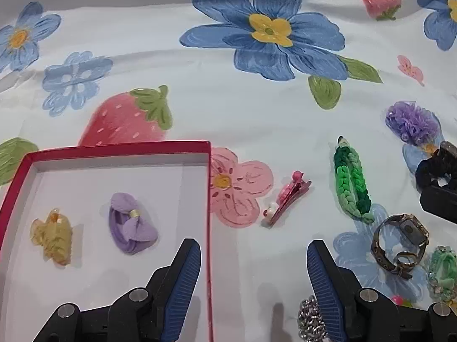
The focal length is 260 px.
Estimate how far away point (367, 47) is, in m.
0.428
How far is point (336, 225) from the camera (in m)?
0.223
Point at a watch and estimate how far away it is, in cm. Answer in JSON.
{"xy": [400, 246], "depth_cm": 22.0}
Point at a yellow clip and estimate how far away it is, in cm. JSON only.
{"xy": [52, 237], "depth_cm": 16.0}
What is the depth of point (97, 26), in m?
0.291
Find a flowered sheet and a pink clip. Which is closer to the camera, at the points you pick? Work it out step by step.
Flowered sheet: pixel (165, 43), depth ≈ 31.6 cm
Pink clip: pixel (287, 198), depth ≈ 22.4 cm
Compare the depths: 22.4 < 31.6
Closer to the camera: pink clip
